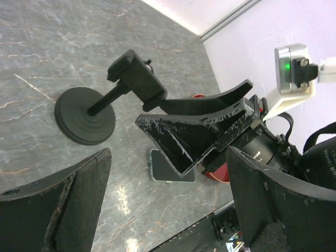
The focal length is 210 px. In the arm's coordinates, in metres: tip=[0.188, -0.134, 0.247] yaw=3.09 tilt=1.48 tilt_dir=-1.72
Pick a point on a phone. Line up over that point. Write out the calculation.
Phone: pixel (161, 168)
Where the gripper would land: (51, 202)
Offset right in the picture ≈ 0.207 m
Offset up in the picture ≈ 0.102 m
Picture right, in the arm's axes = (cos(yaw), sin(yaw)) = (cos(3.09), sin(3.09)) = (-0.999, 0.052)
Picture up, in the arm's axes = (-sin(yaw), cos(yaw)) = (-0.052, -0.999)
Move = offset right · picture right + offset up · picture up = 0.207 · (-0.999, 0.052) + 0.102 · (-0.052, -0.999) = (-0.212, -0.091) m
Goal = tip + move = (0.188, -0.134) + (-0.212, -0.091) = (-0.024, -0.225) m
Length of the move = √((-0.212)² + (-0.091)²) = 0.231 m
Lined up before moving (within 0.02 m)? 0.231 ≥ 0.02, so no
